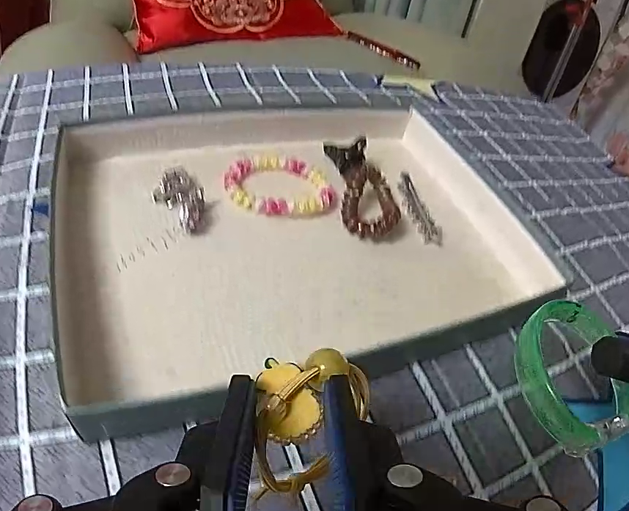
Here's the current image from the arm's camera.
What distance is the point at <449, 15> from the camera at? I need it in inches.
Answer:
Approx. 40 in.
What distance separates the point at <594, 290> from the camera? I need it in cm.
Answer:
Approx. 31 cm.
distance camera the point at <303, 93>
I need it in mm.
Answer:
Approx. 432 mm.
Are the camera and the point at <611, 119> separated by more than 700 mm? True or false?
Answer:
True.
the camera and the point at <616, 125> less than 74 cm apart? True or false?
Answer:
False.
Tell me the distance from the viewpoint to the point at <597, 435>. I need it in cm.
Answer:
Approx. 15 cm.
